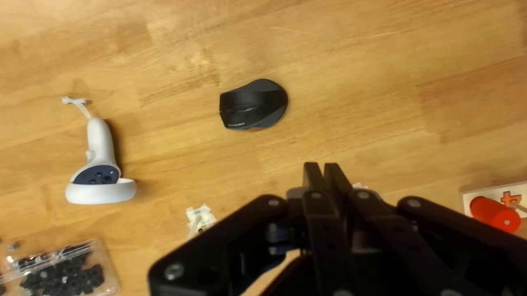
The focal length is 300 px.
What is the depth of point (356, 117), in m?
0.455
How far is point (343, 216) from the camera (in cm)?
13.8
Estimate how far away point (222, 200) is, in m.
0.499
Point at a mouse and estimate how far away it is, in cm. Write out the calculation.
Pixel: (255, 104)
Edge pixels: (219, 106), (288, 101)
Size in the image = sqrt((288 - 219)^2 + (106 - 101)^2) = 69 px
True size ≈ 10.4 cm
Depth = focal length * true size / size in the image = 300 * 10.4 / 69 = 45.2 cm
